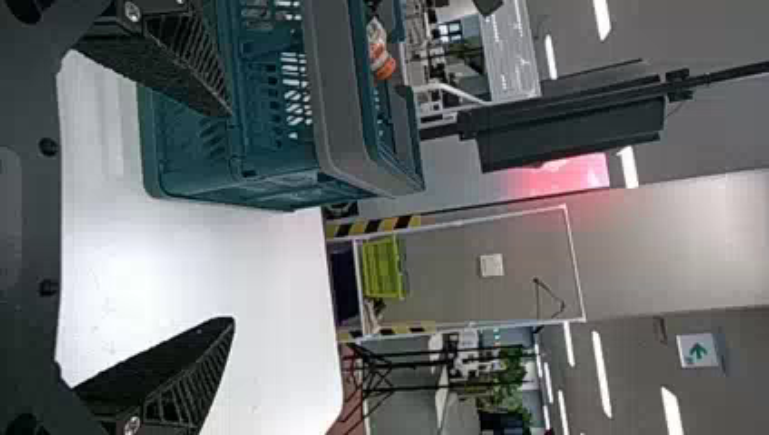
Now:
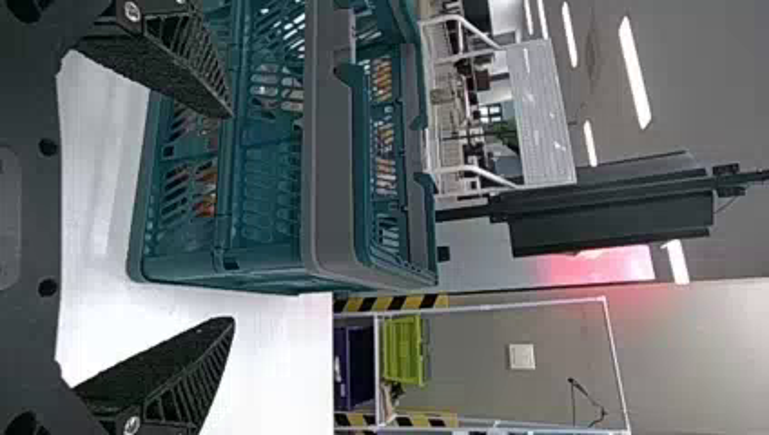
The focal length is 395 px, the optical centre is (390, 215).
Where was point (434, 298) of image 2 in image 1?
[408, 218]
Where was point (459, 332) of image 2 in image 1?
[433, 249]
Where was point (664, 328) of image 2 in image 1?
[617, 229]
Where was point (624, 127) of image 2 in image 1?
[583, 39]
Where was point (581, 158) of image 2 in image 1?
[543, 72]
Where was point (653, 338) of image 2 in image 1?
[607, 238]
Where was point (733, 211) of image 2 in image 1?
[680, 116]
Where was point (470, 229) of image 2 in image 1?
[440, 148]
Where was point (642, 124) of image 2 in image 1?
[602, 34]
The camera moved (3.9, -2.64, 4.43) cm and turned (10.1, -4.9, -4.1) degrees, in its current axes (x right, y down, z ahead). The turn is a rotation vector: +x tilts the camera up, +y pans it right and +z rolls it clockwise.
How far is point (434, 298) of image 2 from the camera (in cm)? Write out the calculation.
In image 1: (408, 218)
Lens distortion: small
Corrected for the turn = (408, 218) rotated by (-10.1, 4.9, 4.1) degrees = (440, 291)
Shift in y = 291 - 298 = -7 px, too small to triangulate
Depth by eye ≈ 232.5 cm
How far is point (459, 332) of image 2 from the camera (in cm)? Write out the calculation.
In image 1: (433, 249)
Lens distortion: small
Corrected for the turn = (433, 249) rotated by (-10.1, 4.9, 4.1) degrees = (464, 326)
Shift in y = 326 - 332 = -6 px, too small to triangulate
Depth by eye ≈ 222.9 cm
